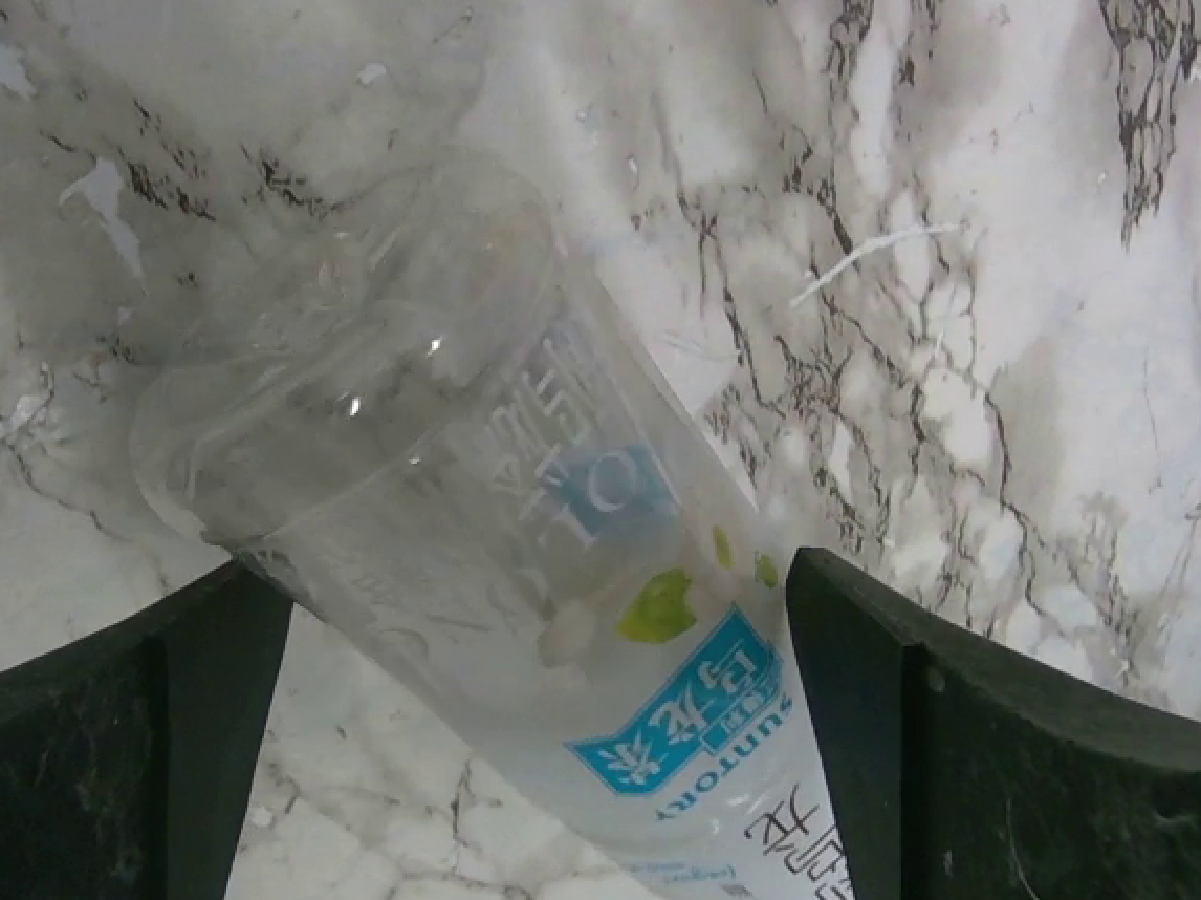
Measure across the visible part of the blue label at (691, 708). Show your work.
Actual size ≈ 3.3 cm
Edge pixels: (604, 781), (769, 644)
Size in the image = √((769 − 604)² + (781 − 644)²) = 214 px
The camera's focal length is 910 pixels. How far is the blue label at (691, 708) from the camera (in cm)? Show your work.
Distance from the camera = focal length × actual size ÷ size in the image = 910 × 3.3 ÷ 214 = 14.0 cm
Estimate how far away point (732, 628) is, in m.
0.14
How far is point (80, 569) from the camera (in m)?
0.16
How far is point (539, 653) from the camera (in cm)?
13.0
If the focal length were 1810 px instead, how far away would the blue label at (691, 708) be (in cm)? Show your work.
Distance from the camera = focal length × actual size ÷ size in the image = 1810 × 3.3 ÷ 214 = 27.9 cm
